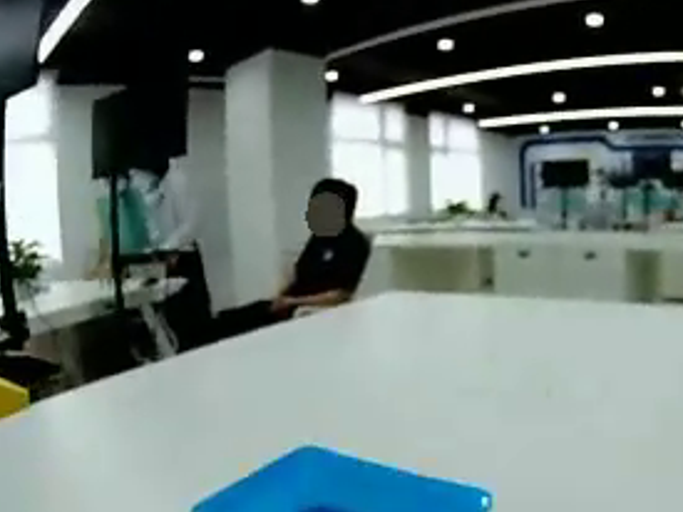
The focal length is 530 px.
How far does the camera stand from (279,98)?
12.966 feet

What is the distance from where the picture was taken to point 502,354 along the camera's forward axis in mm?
755

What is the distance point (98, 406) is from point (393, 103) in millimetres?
5271

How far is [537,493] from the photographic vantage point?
36.4cm

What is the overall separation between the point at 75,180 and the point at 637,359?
423.3 cm

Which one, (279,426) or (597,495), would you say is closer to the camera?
(597,495)

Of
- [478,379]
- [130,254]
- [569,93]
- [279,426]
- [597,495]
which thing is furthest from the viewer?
[569,93]

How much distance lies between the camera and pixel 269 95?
3891 millimetres

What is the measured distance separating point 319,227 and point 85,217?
2574 mm

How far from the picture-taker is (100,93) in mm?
4011

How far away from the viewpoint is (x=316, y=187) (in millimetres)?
2355

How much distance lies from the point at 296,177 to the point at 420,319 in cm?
316.4

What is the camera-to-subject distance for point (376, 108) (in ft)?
18.27

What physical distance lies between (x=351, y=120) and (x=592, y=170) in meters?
2.52

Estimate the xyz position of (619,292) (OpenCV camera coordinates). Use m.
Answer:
(1.379, 0.165, 2.353)

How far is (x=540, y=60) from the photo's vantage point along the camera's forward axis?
4.49 m

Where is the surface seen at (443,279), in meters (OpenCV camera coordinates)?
(0.732, 0.171, 3.728)

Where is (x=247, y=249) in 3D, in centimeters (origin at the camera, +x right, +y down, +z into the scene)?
(-76.1, -5.9, 416.8)

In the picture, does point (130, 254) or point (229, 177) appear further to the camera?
point (229, 177)

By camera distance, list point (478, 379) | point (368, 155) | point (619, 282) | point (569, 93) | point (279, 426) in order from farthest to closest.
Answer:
1. point (368, 155)
2. point (569, 93)
3. point (619, 282)
4. point (478, 379)
5. point (279, 426)

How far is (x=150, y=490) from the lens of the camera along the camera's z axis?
0.44m

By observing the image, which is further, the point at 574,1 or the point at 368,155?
the point at 368,155

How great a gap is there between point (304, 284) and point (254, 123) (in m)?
2.06
